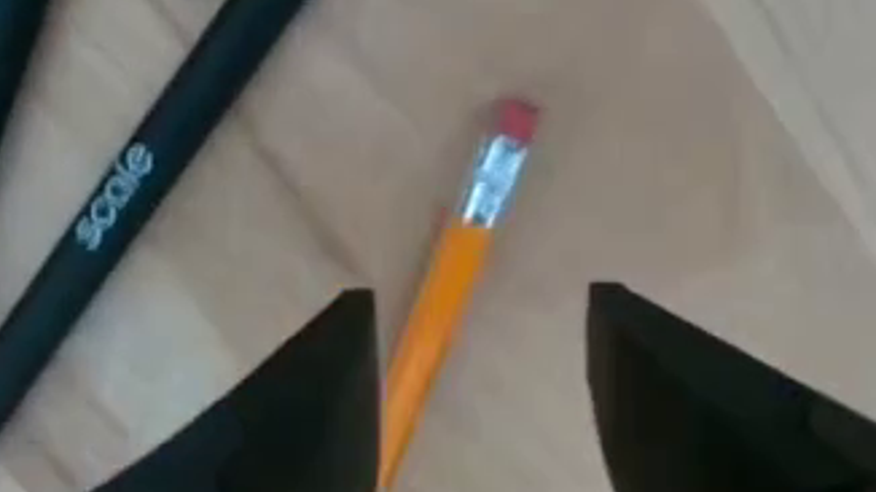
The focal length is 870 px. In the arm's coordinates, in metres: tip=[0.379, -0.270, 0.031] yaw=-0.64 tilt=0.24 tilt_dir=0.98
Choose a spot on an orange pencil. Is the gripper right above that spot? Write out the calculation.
Orange pencil: pixel (458, 267)
Spot straight below the gripper: (465, 279)
Offset right in the image ≈ -0.001 m
Offset up in the image ≈ 0.003 m
Image right, in the arm's axes = (cos(yaw), sin(yaw)) = (cos(-0.64), sin(-0.64)) = (0.802, -0.597)
Image up, in the arm's axes = (-sin(yaw), cos(yaw)) = (0.597, 0.802)
Move = offset right × image right + offset up × image up = -0.001 × (0.802, -0.597) + 0.003 × (0.597, 0.802) = (0.001, 0.003) m
Goal = tip + move = (0.379, -0.270) + (0.001, 0.003) = (0.380, -0.267) m
Length of the move = √(0.001² + 0.003²) = 0.003 m
Lined up (within 0.02 m)? 0.003 < 0.02, so yes
